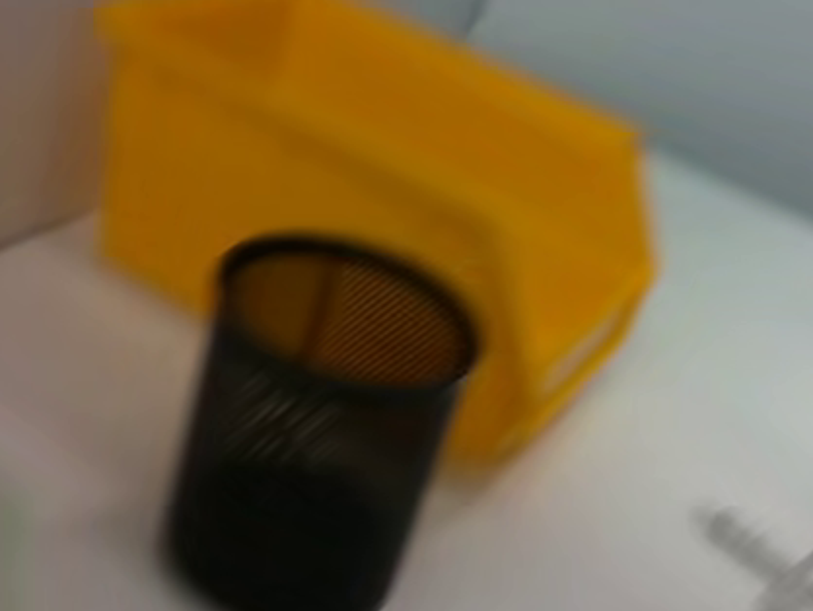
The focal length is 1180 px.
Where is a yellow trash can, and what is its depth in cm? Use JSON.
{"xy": [282, 107], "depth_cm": 43.6}
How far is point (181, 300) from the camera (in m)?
0.50
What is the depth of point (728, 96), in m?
0.91
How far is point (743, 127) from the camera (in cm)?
91.3
